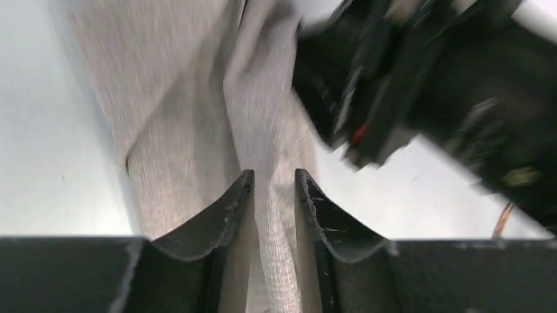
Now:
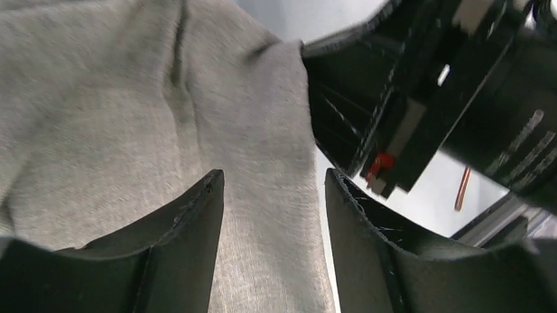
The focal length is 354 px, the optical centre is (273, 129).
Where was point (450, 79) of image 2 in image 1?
moved
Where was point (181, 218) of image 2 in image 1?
on the gripper
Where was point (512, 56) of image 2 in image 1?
moved
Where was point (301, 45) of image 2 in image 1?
moved
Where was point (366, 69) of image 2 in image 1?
moved
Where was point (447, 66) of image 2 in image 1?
moved
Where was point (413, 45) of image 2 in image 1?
moved
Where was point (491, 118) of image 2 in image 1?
moved
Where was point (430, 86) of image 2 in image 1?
moved
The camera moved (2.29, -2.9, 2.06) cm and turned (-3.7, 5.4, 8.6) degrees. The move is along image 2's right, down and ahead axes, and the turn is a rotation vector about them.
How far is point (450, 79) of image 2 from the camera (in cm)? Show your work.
Same point in image 1: it moved, so can't triangulate
Depth by eye ~ 11.1 cm
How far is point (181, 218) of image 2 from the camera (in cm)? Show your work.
Same point in image 1: it moves with the camera, so can't triangulate
Depth by eye ~ 9.2 cm
